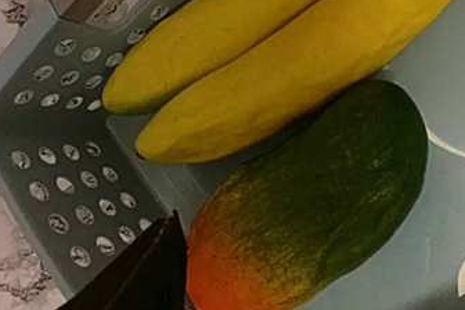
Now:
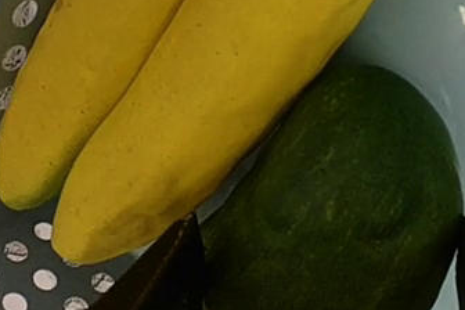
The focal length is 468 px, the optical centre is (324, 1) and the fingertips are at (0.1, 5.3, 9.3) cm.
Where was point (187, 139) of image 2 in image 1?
[277, 91]
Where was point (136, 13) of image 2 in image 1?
[265, 13]
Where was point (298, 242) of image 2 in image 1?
[327, 156]
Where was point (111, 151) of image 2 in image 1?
[218, 88]
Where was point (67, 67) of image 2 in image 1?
[204, 29]
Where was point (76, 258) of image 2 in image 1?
[154, 153]
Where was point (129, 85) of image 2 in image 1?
[243, 53]
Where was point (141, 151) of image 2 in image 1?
[243, 91]
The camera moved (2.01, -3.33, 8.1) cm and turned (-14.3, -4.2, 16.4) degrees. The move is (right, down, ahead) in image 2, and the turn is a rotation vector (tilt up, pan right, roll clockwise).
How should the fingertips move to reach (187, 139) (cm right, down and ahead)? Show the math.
Match in image 1: (277, 91)
Lens distortion: noticeable, but triangulation still works here
Without the rotation = (277, 91) rotated by (14.3, 4.2, -16.4) degrees = (322, -21)
Shift in y = -21 - 139 = -160 px
Pixels from centre = -21 - 1 = -22 px
Depth = (focal length * move down - pixels from centre * move ahead) / shift = (468 * (-3.33) - (-22) * 8.1) / (-160) = (-1558.44 - (-178.2)) / (-160) = -1380.24 / (-160) = 8.6 cm
Right of the camera ~ -2.7 cm
Down from the camera ~ 2.7 cm
From the fingertips = (right, down, depth) - fingertips = (-2.7, 2.7, 8.6) - (0.1, 5.3, 9.3) = (-2.8, -2.6, -0.7) cm
Between the fingers? no
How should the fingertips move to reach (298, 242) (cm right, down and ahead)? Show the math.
Match in image 1: (327, 156)
Lens distortion: noticeable, but triangulation still works here
Without the rotation = (327, 156) rotated by (14.3, 4.2, -16.4) degrees = (386, 24)
Shift in y = 24 - 242 = -218 px
Pixels from centre = 24 - 1 = 23 px
Depth = (focal length * move down - pixels from centre * move ahead) / shift = (468 * (-3.33) - 23 * 8.1) / (-218) = (-1558.44 - 186.3) / (-218) = -1744.74 / (-218) = 8.0 cm
Right of the camera ~ -0.5 cm
Down from the camera ~ 4.6 cm
From the fingertips = (right, down, depth) - fingertips = (-0.5, 4.6, 8.0) - (0.1, 5.3, 9.3) = (-0.6, -0.7, -1.3) cm
Between the fingers? maybe
